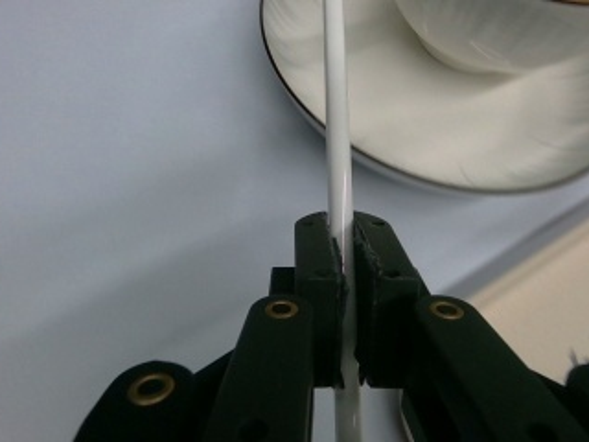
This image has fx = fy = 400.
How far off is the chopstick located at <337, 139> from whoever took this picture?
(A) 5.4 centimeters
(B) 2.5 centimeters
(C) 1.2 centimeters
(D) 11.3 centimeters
(D)
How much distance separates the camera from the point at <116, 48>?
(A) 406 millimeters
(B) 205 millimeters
(B)
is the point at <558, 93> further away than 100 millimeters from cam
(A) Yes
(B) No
(A)
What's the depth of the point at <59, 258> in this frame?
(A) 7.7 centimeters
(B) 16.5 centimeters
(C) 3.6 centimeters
(B)
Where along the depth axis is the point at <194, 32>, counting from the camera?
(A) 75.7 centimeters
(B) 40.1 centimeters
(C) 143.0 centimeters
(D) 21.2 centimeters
(D)
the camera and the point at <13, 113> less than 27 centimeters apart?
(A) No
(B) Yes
(B)
